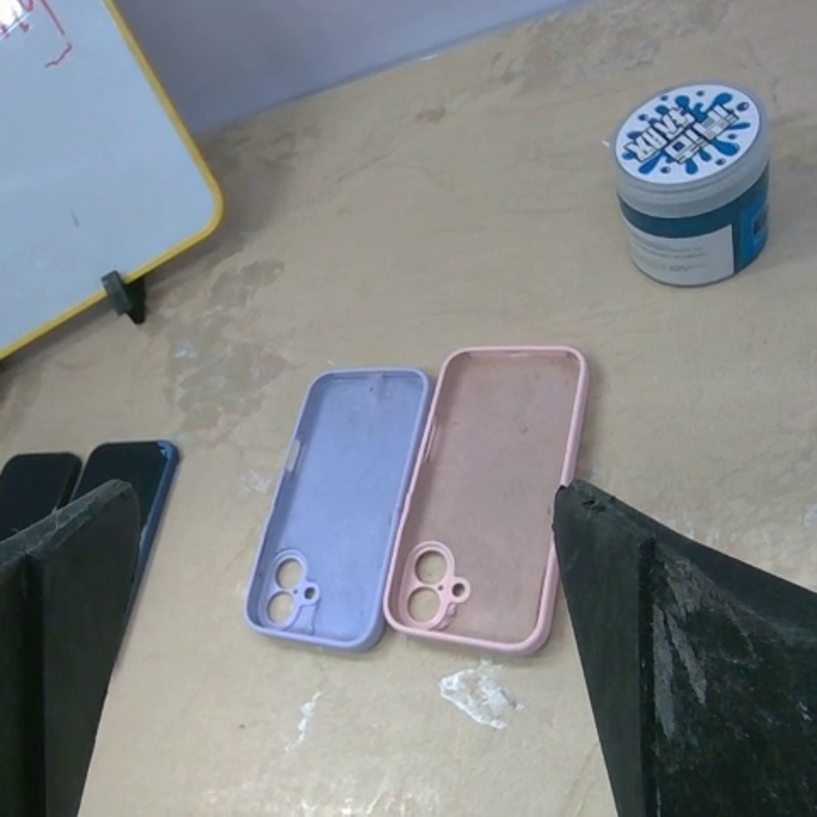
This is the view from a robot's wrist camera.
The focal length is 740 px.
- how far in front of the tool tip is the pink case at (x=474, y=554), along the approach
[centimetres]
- 8.4 centimetres
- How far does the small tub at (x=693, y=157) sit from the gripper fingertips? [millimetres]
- 251 millimetres
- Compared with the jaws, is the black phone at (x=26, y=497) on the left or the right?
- left
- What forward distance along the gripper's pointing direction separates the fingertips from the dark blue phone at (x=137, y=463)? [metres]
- 0.185 metres
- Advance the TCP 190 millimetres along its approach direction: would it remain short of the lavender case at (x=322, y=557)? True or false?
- false
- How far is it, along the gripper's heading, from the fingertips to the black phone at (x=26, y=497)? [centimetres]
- 18.9 centimetres
